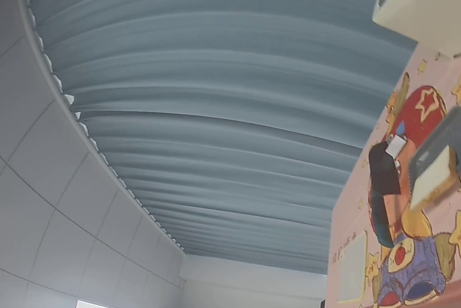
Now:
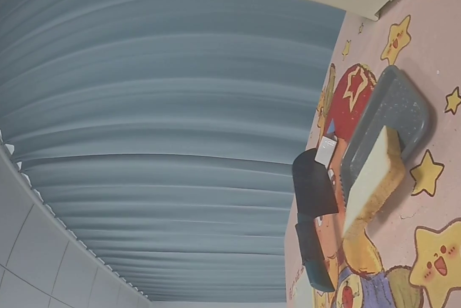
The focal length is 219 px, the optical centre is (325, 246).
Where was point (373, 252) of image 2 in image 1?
[426, 223]
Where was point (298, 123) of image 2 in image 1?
[360, 108]
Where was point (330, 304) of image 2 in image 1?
[381, 261]
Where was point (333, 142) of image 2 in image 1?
[403, 141]
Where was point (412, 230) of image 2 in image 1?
[454, 212]
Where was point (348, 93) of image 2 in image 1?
[420, 106]
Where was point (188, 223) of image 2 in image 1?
[239, 185]
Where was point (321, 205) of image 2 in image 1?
[387, 187]
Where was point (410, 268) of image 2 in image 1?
[450, 233]
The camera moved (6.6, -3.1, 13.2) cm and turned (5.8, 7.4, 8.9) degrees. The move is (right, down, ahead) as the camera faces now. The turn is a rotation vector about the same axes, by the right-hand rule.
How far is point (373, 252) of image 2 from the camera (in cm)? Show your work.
Match in image 1: (426, 223)
Lens distortion: too large to triangulate
Depth by eye ≈ 23.4 cm
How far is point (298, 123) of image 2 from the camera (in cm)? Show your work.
Match in image 1: (360, 108)
Lens distortion: too large to triangulate
Depth by eye ≈ 103.0 cm
